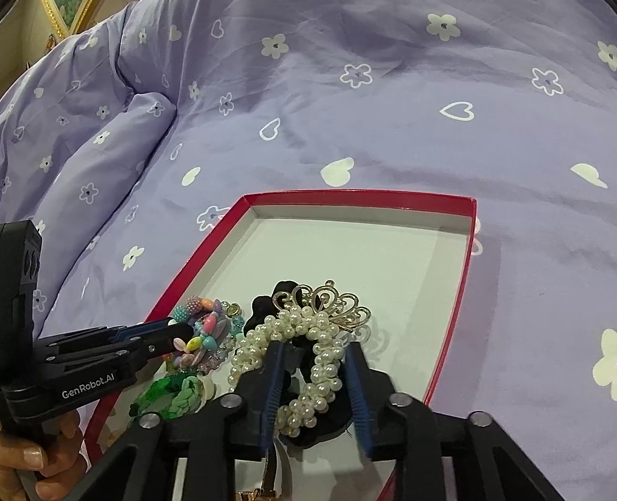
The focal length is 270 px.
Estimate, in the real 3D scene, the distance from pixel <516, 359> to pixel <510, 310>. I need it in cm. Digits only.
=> 2.8
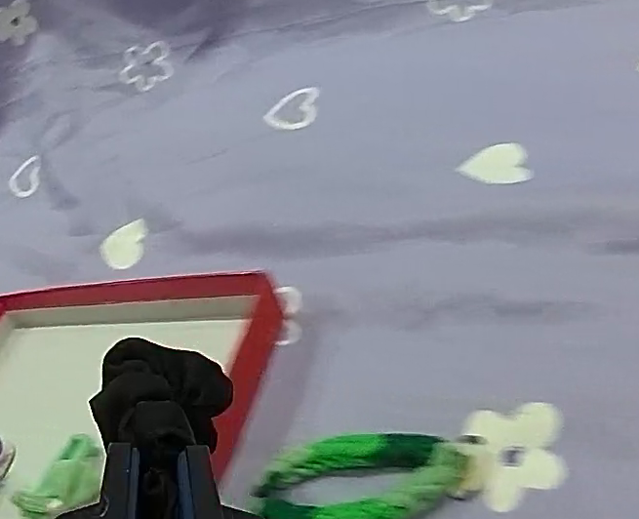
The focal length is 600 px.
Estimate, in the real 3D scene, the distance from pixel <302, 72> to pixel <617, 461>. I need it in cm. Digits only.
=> 30.8
